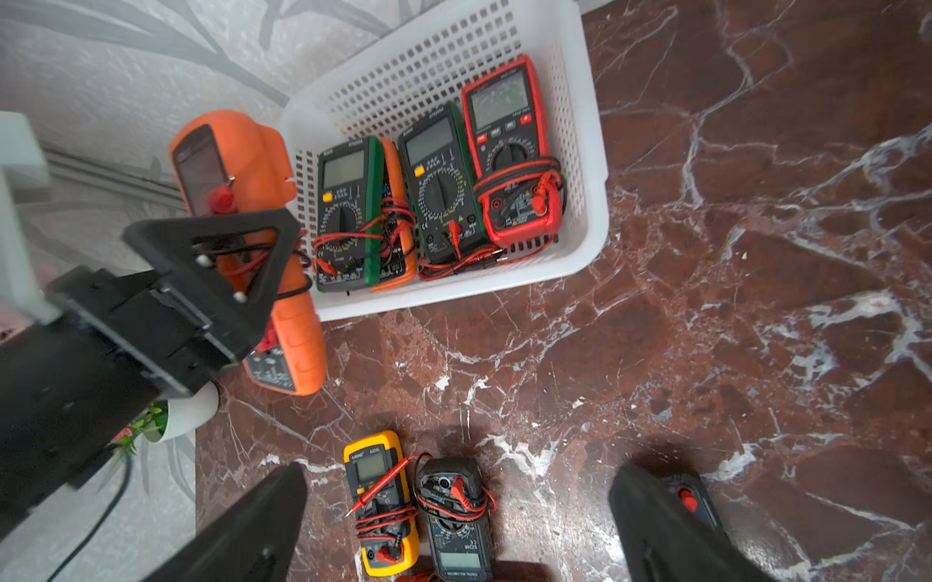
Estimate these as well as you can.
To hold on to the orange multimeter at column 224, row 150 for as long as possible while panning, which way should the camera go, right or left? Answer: Left
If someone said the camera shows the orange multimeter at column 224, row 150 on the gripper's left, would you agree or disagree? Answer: Agree
